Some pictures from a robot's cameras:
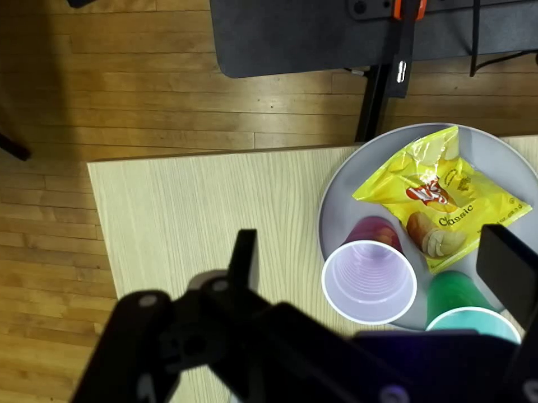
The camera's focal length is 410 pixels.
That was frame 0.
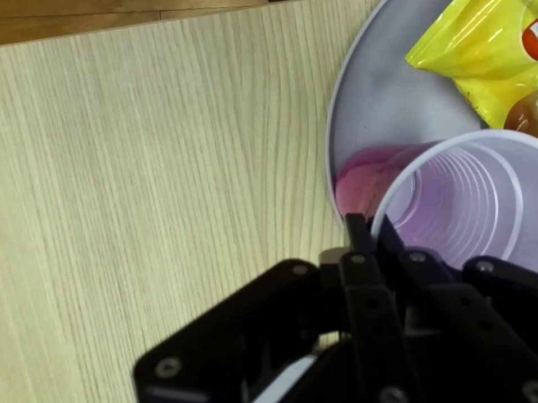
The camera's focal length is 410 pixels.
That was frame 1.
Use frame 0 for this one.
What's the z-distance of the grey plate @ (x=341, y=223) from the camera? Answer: 51.1 centimeters, roughly.
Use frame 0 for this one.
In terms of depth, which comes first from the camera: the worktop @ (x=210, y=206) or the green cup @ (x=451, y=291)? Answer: Closer: the green cup
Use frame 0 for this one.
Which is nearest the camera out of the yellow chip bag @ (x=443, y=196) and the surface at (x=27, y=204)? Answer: That would be the yellow chip bag @ (x=443, y=196).
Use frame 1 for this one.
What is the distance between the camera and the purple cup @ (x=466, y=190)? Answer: Roughly 20.7 centimeters from the viewpoint.
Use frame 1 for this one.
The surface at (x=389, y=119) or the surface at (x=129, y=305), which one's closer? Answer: The surface at (x=389, y=119), it seems.
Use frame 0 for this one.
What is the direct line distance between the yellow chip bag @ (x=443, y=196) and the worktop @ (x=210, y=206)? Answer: That's roughly 29.4 centimeters.
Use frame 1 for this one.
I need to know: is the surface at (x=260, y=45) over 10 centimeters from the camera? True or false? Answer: True.
